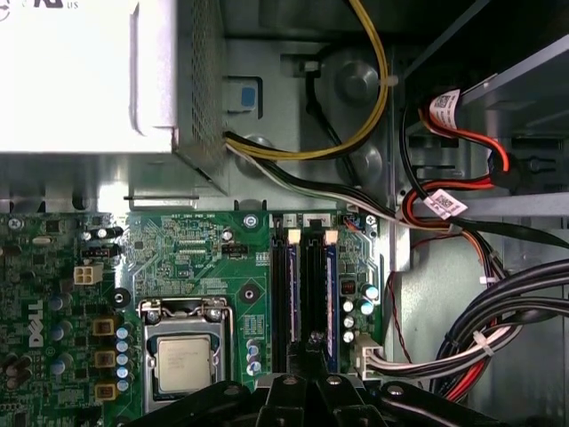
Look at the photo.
> What is the distance between the camera and point (x=507, y=129)? Give it in millimeters.
207 millimeters
> point (x=556, y=182) further than 600 millimeters from cam
No
> Distance of point (x=507, y=129) relative to point (x=556, y=182)? Give it in millimeters.
62 millimeters
> Check whether the distance from the camera to point (x=37, y=58) is below 50 millimeters.
No
> Depth of point (x=467, y=341) from the viewer? Give it in millimeters.
172 millimeters
